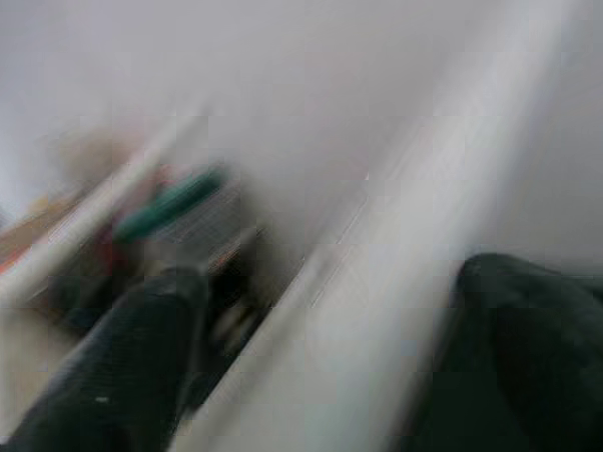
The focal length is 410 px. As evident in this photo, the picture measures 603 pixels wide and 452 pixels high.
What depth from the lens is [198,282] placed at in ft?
0.325

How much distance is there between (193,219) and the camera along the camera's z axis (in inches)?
37.71

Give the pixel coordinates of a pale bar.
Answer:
(385, 289)

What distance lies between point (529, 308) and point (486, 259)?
2.0cm

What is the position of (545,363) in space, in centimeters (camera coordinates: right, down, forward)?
(4.0, 2.3, 6.7)

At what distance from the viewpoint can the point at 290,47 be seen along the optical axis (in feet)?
2.603

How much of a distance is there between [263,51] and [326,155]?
9.51 inches

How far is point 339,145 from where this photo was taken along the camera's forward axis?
2.662 feet

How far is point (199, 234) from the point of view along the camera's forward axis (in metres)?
0.960

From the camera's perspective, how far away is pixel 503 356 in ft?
0.257

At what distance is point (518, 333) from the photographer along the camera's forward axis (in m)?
0.074

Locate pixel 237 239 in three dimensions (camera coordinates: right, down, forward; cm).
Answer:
(-15.7, 3.4, 102.0)

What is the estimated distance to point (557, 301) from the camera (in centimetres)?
7.0
